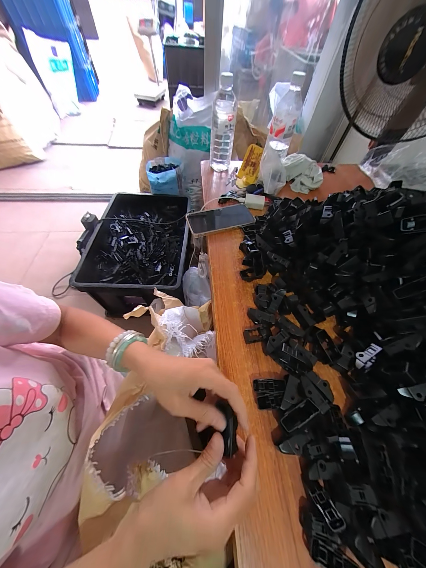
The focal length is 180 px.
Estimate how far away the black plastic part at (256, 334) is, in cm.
31.2
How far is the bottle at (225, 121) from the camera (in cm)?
52.0
